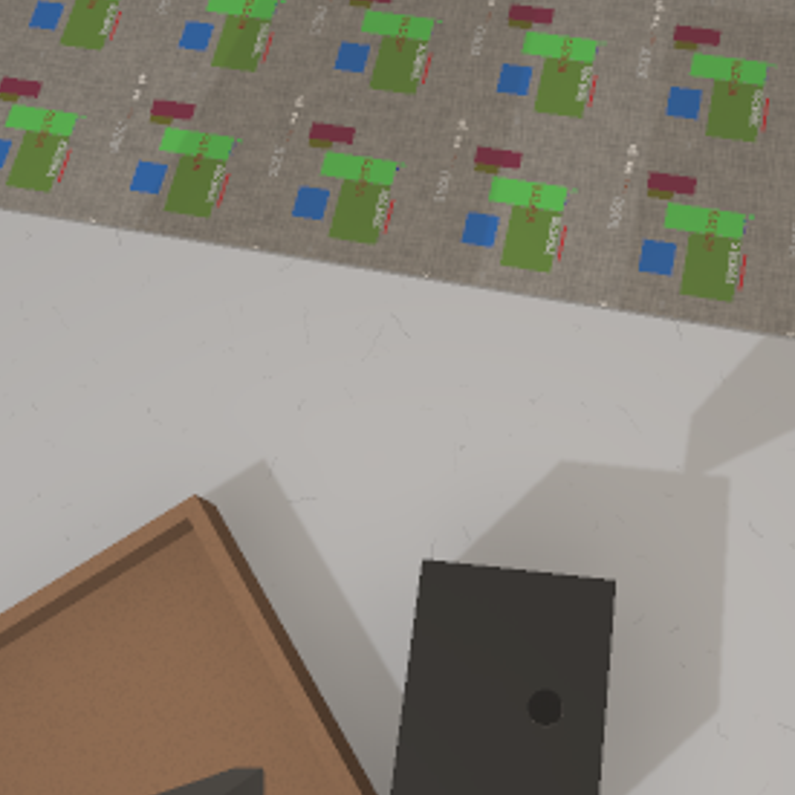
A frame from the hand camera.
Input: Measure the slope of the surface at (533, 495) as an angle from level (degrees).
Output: around 0°
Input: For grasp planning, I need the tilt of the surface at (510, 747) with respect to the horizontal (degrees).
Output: around 0°
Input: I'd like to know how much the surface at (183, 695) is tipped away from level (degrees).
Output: around 0°
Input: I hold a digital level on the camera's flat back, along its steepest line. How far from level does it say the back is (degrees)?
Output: around 21°
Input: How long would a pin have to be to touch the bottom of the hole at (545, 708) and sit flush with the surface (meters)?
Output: around 0.006 meters
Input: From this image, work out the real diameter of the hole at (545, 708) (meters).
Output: around 0.008 meters
